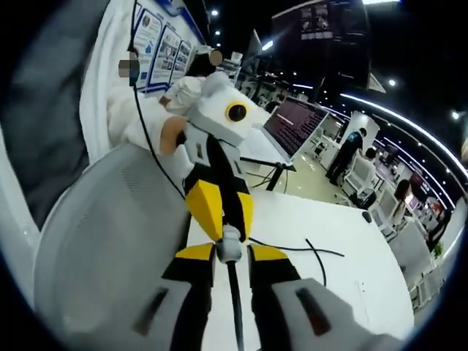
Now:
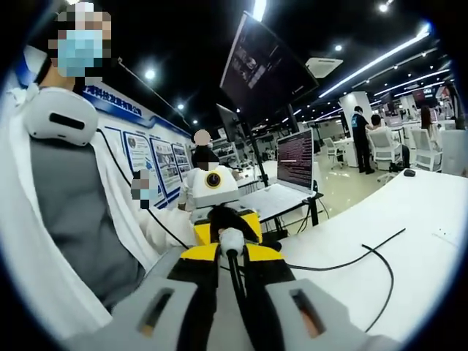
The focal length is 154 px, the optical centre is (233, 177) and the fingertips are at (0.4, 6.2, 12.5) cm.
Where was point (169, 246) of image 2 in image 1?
[124, 139]
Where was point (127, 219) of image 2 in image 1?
[99, 86]
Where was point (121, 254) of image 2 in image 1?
[71, 130]
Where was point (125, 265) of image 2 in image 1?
[69, 145]
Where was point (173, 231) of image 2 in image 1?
[147, 126]
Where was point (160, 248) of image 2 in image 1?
[113, 138]
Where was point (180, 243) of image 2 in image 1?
[148, 146]
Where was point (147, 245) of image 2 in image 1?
[105, 128]
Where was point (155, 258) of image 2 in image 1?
[106, 149]
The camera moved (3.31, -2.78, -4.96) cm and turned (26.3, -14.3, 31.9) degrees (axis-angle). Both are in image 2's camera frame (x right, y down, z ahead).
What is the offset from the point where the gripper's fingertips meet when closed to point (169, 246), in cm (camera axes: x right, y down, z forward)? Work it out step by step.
Same point in image 1: (124, 139)
Lens distortion: too large to triangulate
Depth by eye ≈ 29.7 cm
Right of the camera ≈ -14.3 cm
Down from the camera ≈ 15.3 cm
From the fingertips = (right, down, depth) - fingertips = (-14.3, 15.3, 29.7) - (0.4, 6.2, 12.5) = (-14.7, 9.1, 17.2) cm
Between the fingers? no
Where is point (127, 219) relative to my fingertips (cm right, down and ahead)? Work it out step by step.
Same point in image 1: (99, 86)
Lens distortion: too large to triangulate
Depth by eye ≈ 23.9 cm
Right of the camera ≈ -20.6 cm
Down from the camera ≈ 8.1 cm
From the fingertips = (right, down, depth) - fingertips = (-20.6, 8.1, 23.9) - (0.4, 6.2, 12.5) = (-21.0, 1.9, 11.4) cm
Between the fingers? no
